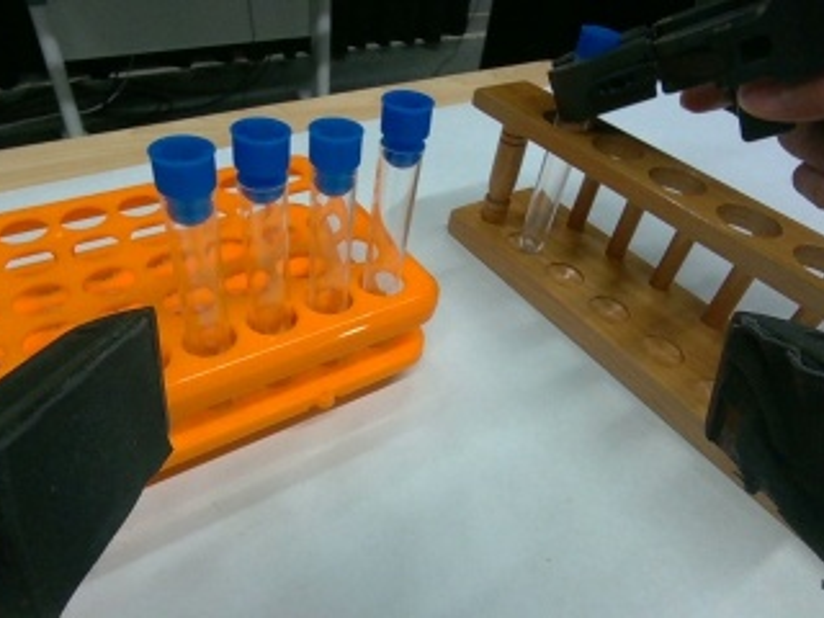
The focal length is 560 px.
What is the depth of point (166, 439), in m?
0.085
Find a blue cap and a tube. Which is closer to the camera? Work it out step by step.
Blue cap: at (336, 135), depth ~ 16.1 cm
Tube: at (181, 153), depth ~ 14.0 cm
Depths: 14.0 < 16.1
Answer: tube
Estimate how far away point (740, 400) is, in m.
0.079
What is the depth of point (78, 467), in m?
0.066
